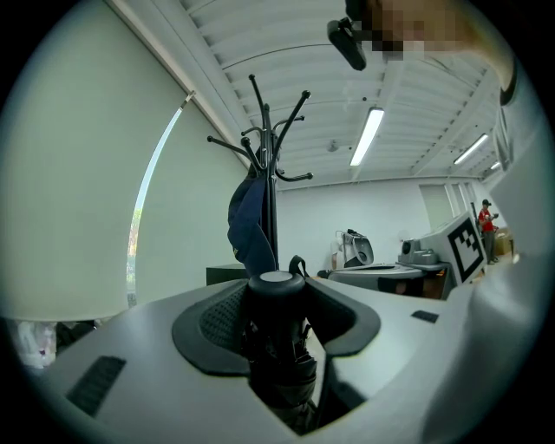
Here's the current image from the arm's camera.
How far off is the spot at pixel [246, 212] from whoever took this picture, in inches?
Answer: 11 in.
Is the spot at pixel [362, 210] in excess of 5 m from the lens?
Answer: nope
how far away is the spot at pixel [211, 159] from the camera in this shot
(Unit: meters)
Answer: Roughly 1.28 m from the viewpoint.
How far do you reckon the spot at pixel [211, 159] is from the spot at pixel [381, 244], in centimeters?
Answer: I'd say 364 cm.
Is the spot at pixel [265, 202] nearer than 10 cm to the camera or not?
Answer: nope
